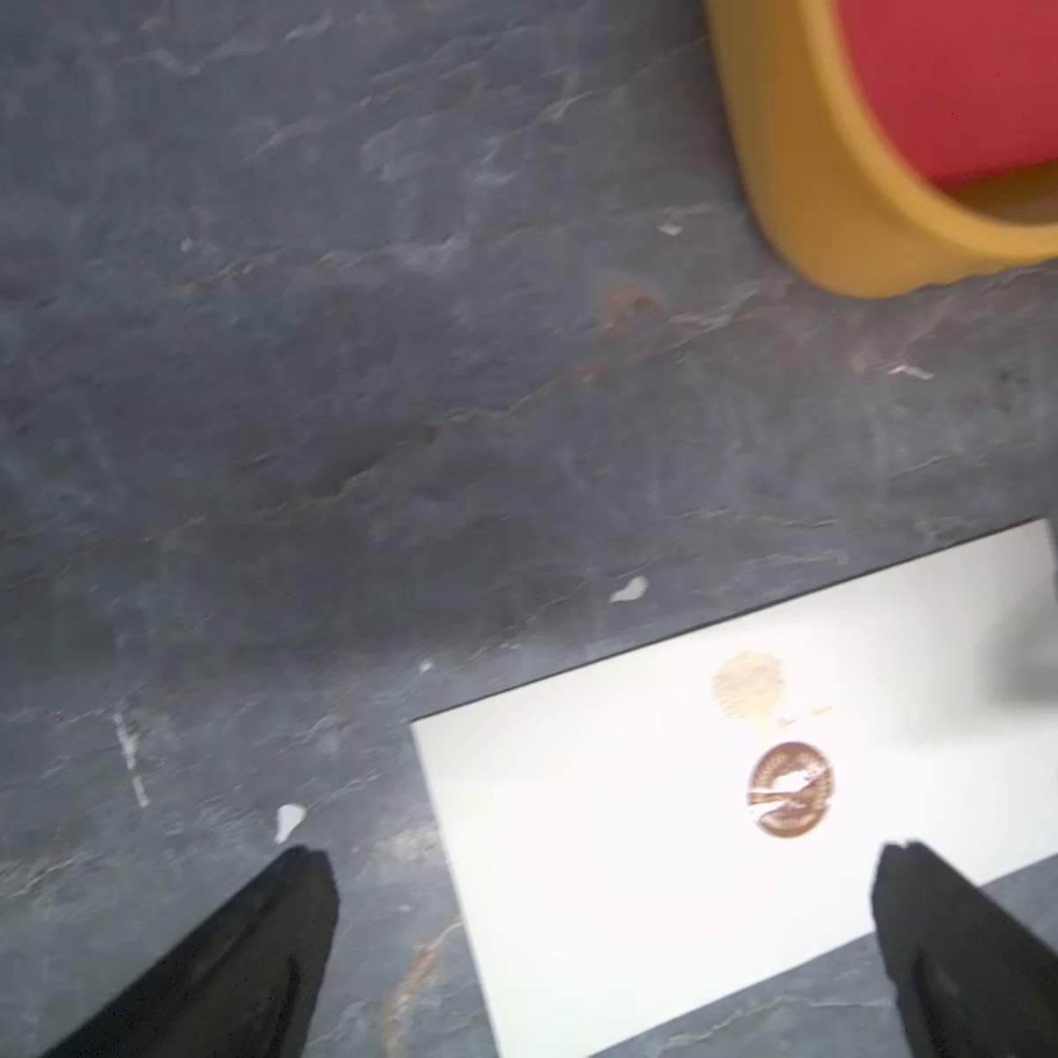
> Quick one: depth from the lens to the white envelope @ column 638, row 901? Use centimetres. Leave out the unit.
18.9
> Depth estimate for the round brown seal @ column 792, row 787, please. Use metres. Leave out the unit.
0.197
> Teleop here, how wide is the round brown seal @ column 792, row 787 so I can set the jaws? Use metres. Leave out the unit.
0.029
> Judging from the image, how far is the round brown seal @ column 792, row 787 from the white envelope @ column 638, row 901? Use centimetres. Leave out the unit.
6.0
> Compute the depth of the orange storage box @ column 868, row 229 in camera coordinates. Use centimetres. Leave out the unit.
14.2
